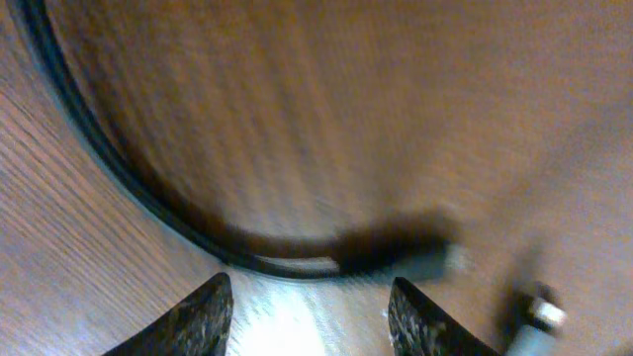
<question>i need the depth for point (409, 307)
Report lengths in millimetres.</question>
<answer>It's about 77 millimetres away.</answer>
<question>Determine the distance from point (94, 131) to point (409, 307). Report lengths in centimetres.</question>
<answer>Looks like 8.9 centimetres.</answer>
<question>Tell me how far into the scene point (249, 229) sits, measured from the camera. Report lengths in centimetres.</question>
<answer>I'd estimate 10.0 centimetres.</answer>
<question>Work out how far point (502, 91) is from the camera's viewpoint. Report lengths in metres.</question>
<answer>The depth is 0.098 metres.</answer>
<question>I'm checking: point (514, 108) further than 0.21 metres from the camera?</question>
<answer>no</answer>
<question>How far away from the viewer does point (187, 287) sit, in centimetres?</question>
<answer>Its depth is about 10.4 centimetres.</answer>
